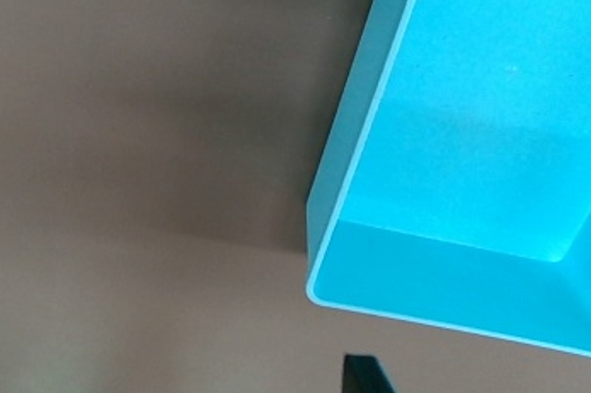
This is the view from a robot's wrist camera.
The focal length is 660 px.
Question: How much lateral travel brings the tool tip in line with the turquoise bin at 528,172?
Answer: That's 26.9 cm right.

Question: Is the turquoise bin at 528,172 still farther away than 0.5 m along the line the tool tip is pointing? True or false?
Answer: false

